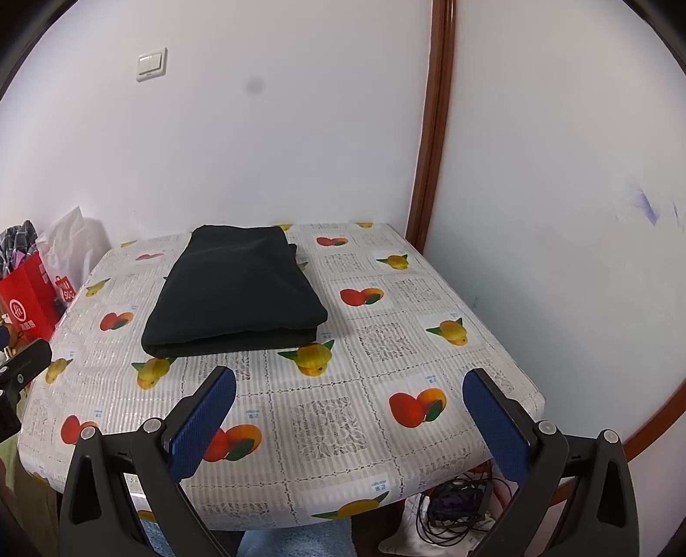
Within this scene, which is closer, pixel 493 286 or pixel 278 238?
pixel 278 238

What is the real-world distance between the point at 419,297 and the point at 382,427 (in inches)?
11.44

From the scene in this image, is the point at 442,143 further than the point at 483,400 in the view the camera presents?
Yes

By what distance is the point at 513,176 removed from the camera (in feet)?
1.565

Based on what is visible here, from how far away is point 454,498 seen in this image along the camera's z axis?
491 mm

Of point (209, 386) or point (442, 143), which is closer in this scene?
point (209, 386)

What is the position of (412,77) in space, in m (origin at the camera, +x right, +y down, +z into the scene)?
(0.195, -0.590, 0.607)

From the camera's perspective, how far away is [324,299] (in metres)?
0.483

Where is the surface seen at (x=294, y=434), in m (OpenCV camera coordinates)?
(-0.057, 0.178, 0.268)

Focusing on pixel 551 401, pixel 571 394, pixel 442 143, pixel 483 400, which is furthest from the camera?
pixel 442 143

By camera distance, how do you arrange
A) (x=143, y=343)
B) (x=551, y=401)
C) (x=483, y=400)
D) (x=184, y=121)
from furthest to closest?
1. (x=184, y=121)
2. (x=551, y=401)
3. (x=143, y=343)
4. (x=483, y=400)

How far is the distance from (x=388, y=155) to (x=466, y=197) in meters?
0.262

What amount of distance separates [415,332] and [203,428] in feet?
1.302

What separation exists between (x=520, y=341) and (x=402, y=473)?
17.24 inches

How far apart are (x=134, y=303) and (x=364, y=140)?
2.311 feet

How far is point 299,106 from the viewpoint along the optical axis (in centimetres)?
59.6

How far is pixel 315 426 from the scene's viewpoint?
27.9cm

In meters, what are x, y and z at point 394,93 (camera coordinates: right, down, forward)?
(0.143, -0.530, 0.628)

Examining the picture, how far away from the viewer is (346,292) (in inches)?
19.93

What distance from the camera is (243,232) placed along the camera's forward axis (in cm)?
56.2

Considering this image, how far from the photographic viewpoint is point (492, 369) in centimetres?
36.5

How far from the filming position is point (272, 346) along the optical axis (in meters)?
0.366

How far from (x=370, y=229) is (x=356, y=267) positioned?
246 mm
